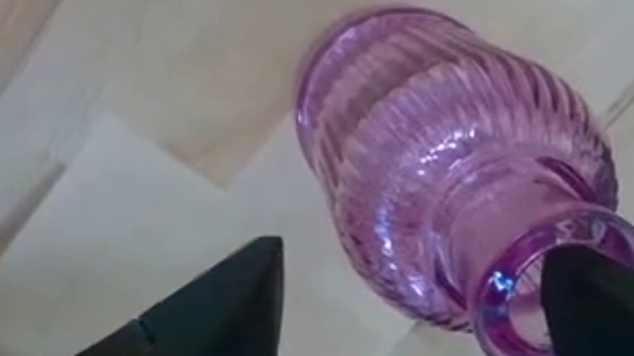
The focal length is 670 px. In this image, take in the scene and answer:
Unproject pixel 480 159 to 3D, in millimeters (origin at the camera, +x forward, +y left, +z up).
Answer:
(121, -30, 3)

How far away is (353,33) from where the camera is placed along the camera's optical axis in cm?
19.8

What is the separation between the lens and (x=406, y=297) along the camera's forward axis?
126 millimetres

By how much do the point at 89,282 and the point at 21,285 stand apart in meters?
0.02

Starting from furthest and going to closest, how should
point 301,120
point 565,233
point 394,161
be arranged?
point 301,120
point 394,161
point 565,233

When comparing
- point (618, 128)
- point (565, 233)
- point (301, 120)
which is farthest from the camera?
point (618, 128)

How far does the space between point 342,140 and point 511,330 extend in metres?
0.07

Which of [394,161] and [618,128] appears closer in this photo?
[394,161]

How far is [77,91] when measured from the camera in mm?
210

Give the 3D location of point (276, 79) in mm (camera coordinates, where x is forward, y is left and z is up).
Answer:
(214, 12, 32)

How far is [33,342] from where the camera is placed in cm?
24.0

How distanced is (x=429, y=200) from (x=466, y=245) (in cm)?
1.4

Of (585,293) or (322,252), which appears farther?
(322,252)

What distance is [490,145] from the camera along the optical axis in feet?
0.40

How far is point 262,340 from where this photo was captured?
9.1cm

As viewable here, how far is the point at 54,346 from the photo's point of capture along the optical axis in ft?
0.79

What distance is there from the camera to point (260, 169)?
0.737 feet

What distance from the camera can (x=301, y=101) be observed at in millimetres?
209

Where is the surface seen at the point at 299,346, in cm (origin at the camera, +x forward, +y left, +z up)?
(25.1, 0.6, -6.2)

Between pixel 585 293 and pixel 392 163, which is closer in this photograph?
pixel 585 293

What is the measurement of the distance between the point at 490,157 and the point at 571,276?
34 mm

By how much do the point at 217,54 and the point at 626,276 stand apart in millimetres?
152
